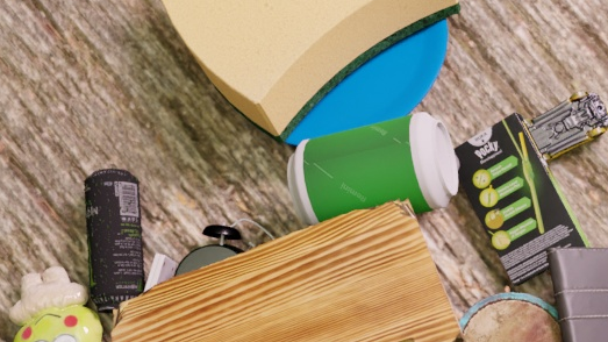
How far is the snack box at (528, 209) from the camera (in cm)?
104.0
